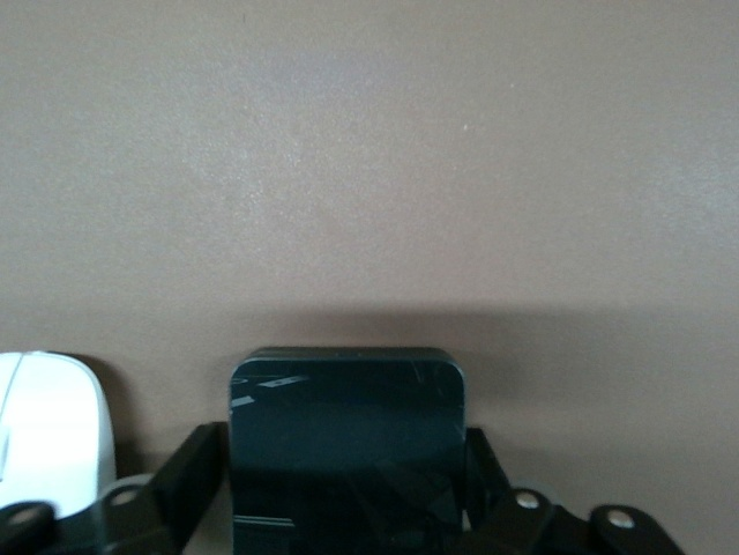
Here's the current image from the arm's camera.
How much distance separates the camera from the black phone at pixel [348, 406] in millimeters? 132
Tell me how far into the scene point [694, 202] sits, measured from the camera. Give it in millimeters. 150
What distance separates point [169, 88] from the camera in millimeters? 150
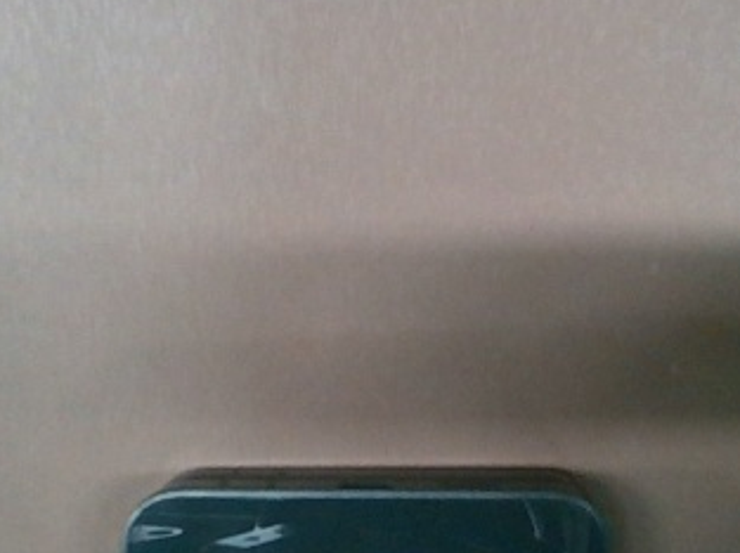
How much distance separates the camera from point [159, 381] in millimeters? 149
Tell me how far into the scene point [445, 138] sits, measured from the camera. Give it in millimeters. 143
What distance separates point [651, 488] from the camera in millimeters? 147
